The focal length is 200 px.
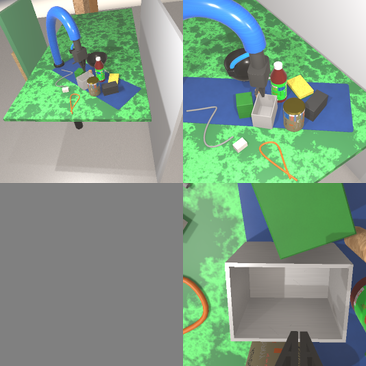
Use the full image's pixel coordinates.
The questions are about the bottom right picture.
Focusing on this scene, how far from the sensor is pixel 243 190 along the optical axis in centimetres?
20.2

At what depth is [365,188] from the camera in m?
0.190

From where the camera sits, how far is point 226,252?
232 mm

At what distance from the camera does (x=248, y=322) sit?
0.201 meters

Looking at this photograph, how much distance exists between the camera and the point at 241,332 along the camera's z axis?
18.9 centimetres

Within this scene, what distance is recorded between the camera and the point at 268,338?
180 millimetres

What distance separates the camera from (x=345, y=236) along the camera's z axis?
0.135 meters

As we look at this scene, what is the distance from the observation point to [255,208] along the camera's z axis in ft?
0.683
